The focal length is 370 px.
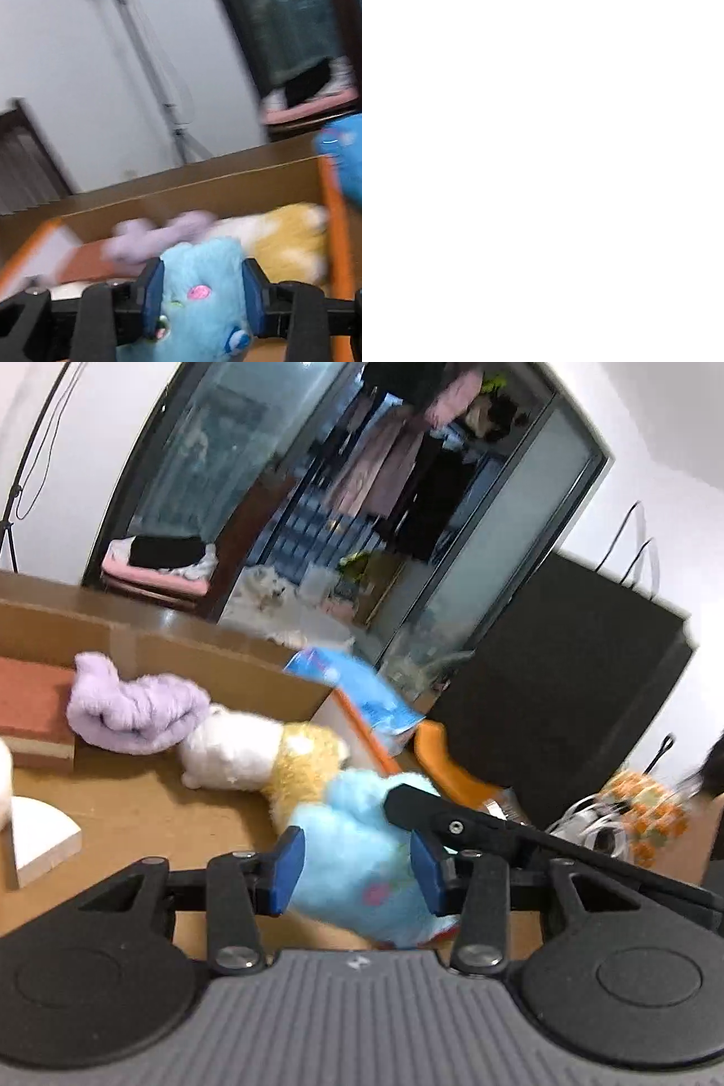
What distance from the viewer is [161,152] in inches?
81.11

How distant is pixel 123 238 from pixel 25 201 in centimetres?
84.0

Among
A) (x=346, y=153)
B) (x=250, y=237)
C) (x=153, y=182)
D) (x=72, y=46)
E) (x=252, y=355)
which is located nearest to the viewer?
(x=252, y=355)

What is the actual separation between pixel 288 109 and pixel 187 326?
4.815 ft

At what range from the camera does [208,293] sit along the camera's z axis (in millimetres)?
129

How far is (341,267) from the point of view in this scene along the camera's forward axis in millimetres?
187

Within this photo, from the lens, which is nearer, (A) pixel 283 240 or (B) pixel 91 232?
(A) pixel 283 240

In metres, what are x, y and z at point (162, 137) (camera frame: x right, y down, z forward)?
(-0.102, -0.236, 2.020)

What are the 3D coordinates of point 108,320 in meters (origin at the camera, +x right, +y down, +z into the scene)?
(-0.017, 0.032, 0.079)

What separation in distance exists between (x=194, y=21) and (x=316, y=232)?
162.3cm

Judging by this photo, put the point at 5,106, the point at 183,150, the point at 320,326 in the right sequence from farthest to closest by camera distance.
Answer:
the point at 183,150, the point at 5,106, the point at 320,326

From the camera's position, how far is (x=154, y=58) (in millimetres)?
1757

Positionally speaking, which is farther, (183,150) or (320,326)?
(183,150)

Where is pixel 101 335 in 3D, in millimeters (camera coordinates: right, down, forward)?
(-17, 33, 72)

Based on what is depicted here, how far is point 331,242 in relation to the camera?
22.2cm

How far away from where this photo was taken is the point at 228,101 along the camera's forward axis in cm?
182.1

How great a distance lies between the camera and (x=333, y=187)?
0.844ft

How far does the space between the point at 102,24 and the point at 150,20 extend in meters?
0.28

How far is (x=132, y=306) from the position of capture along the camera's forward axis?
99mm

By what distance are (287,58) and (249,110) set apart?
0.35 meters

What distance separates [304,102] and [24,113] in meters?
1.08

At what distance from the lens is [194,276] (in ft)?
0.45

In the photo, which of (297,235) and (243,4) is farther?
(243,4)
